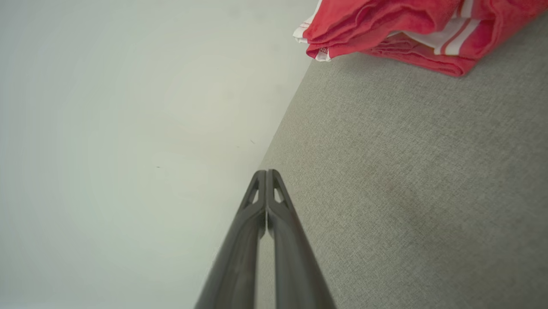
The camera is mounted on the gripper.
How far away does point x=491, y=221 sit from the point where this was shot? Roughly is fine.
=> 12 cm.
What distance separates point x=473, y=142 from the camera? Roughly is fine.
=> 14 cm.
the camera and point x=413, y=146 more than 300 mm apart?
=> No.
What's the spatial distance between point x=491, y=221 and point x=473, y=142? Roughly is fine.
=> 5 cm.
